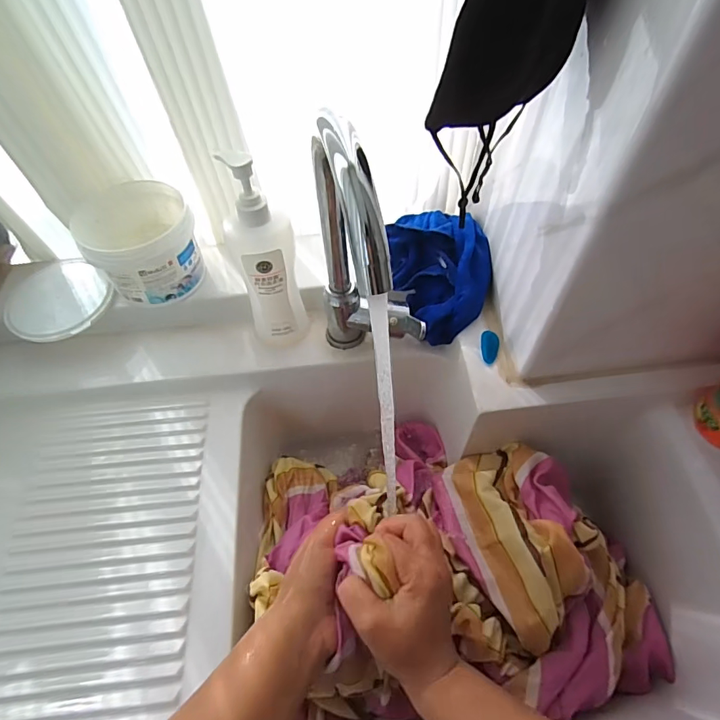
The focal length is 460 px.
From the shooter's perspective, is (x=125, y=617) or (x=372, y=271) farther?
(x=125, y=617)

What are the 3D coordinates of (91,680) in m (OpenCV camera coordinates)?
(-0.221, 0.265, 0.384)

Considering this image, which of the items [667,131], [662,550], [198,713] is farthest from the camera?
[662,550]

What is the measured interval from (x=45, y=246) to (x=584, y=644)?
743 millimetres

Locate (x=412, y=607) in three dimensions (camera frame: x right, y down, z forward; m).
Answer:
(0.037, 0.173, 0.325)

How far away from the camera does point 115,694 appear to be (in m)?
0.38

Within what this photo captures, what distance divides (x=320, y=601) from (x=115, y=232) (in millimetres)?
463

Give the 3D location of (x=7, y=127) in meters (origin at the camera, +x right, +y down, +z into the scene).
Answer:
(-0.328, -0.216, 0.433)

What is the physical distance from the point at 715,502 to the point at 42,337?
71.5 centimetres

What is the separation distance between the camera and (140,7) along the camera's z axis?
0.38 m

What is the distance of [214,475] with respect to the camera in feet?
1.61

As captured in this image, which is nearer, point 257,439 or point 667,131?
point 667,131

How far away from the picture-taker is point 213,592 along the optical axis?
16.70 inches

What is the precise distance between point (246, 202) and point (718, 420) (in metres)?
0.49

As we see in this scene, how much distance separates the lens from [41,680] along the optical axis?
38.5cm

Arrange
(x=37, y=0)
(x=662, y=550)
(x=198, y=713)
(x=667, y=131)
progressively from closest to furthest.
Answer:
(x=667, y=131) < (x=198, y=713) < (x=37, y=0) < (x=662, y=550)

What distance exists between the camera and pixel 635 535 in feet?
1.74

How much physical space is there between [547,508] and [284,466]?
0.30 metres

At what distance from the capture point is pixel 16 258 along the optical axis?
0.60m

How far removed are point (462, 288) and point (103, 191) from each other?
1.361 feet

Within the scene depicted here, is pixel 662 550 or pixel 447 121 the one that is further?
pixel 662 550

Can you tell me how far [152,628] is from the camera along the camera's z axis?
405 millimetres

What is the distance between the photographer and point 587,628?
0.43 metres
